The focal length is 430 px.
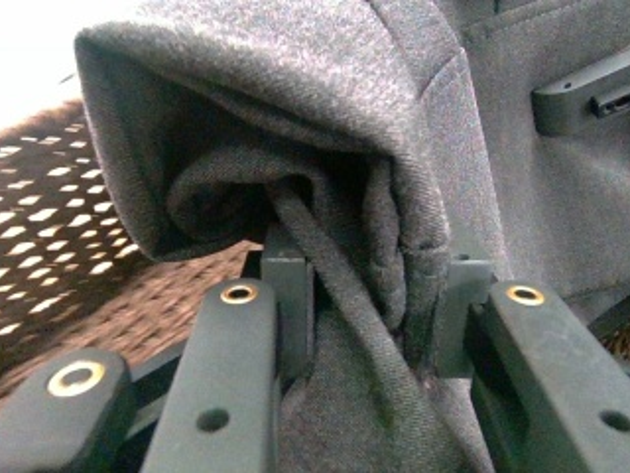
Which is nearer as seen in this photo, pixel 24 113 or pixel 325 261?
pixel 325 261

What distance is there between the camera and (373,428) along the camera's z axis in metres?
0.082

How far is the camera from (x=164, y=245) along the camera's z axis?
0.100 meters

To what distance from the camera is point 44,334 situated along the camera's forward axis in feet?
0.764

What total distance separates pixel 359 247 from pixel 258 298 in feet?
0.082

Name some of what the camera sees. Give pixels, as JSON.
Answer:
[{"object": "grey garment", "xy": [544, 198]}]

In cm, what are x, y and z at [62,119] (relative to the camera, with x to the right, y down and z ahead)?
(-10.3, -4.8, 17.7)

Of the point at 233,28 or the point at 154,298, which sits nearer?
the point at 233,28

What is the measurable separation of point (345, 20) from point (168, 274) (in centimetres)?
21.6

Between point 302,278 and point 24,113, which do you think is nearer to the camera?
point 302,278

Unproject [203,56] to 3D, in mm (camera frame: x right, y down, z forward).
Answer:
(-17, -28, 67)

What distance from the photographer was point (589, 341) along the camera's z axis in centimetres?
6.2

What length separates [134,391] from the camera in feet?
0.223

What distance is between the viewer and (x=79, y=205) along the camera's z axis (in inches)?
8.20

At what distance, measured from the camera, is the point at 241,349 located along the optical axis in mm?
62

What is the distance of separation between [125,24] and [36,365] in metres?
0.216

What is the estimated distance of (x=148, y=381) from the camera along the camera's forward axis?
70 millimetres

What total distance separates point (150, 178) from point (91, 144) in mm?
126
